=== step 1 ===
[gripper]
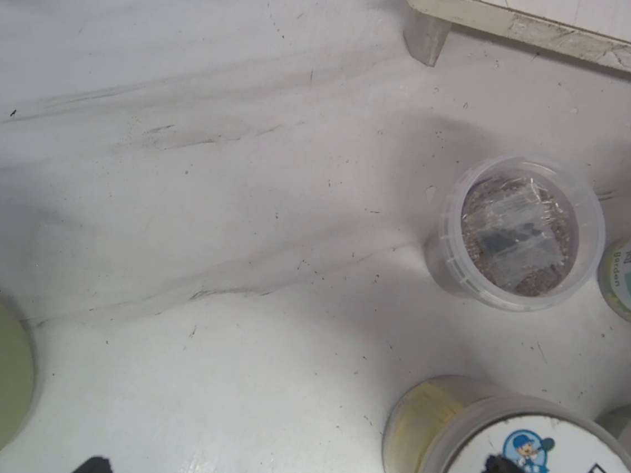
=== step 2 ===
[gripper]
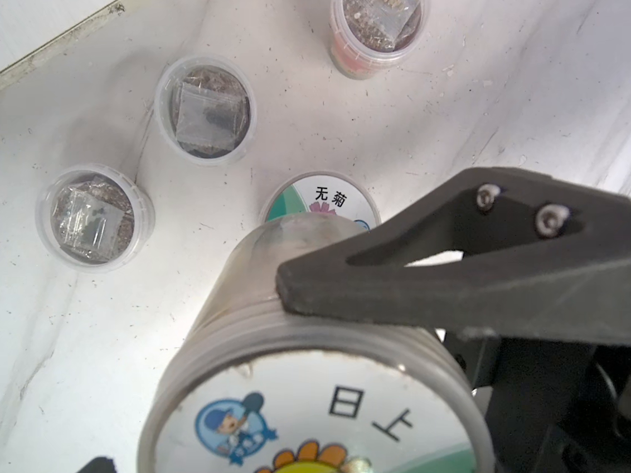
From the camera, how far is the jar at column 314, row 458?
7.9 centimeters
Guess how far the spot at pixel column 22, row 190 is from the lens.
29.8 centimeters
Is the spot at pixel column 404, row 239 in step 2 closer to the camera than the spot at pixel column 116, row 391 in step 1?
Yes
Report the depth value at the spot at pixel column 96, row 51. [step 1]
26.4 centimeters
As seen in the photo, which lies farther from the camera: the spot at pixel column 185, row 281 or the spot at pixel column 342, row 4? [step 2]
The spot at pixel column 185, row 281
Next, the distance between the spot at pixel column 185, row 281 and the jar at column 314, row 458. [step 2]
26.8 centimeters
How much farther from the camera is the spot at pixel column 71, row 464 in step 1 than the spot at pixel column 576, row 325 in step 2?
13.3 centimeters
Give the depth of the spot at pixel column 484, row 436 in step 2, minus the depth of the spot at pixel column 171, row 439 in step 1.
-13.0 centimeters
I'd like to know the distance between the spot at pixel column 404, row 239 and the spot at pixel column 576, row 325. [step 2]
4.1 centimeters
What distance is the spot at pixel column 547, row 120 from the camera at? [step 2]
36.4 centimeters
